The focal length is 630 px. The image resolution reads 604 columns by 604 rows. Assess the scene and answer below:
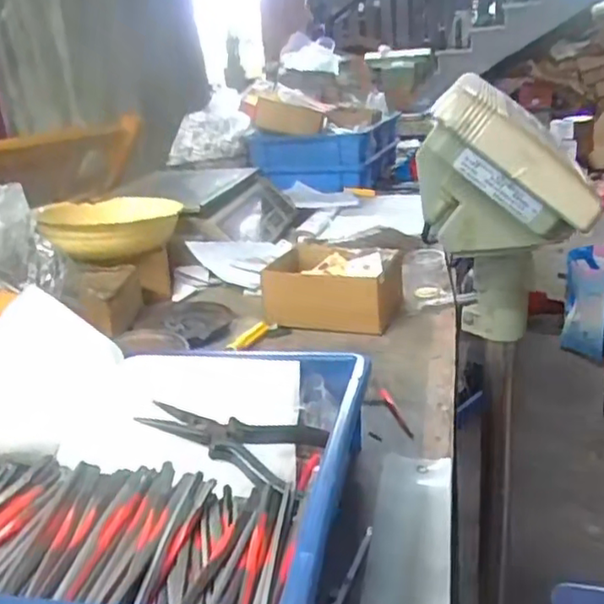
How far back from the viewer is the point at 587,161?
104.21 inches

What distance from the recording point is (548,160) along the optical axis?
478 mm

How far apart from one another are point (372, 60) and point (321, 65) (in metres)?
0.516

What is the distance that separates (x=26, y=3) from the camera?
4.020ft

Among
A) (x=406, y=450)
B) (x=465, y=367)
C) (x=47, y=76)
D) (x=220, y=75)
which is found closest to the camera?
(x=406, y=450)

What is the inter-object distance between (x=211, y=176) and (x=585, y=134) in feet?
6.247

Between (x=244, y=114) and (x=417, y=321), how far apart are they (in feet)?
2.695

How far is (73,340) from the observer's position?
0.517 metres

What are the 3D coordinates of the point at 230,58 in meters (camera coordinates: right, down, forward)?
(-0.273, -0.932, 2.421)

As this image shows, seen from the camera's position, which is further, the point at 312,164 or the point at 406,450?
the point at 312,164

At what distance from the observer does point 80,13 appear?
121.4 centimetres

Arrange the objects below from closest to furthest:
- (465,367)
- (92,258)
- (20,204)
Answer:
(20,204) → (92,258) → (465,367)

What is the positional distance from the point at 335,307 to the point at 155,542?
15.47 inches

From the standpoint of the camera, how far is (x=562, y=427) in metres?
1.589

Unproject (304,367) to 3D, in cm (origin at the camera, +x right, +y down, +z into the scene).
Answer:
(0.3, 5.4, 52.4)

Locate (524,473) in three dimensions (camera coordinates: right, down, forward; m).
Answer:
(0.513, 0.395, 1.445)

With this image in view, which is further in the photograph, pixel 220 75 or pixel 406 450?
pixel 220 75

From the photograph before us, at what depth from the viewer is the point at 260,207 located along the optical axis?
46.74 inches

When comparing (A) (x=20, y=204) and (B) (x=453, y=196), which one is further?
(A) (x=20, y=204)

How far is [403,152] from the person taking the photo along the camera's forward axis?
1.707m

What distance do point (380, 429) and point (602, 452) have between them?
46.61 inches

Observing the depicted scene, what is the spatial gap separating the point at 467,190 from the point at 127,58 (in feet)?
3.109

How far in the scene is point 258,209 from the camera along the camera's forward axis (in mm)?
1188
